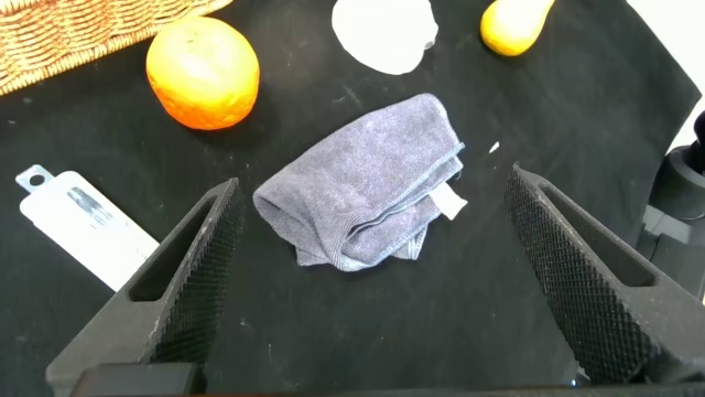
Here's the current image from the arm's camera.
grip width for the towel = 119 millimeters
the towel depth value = 278 millimeters
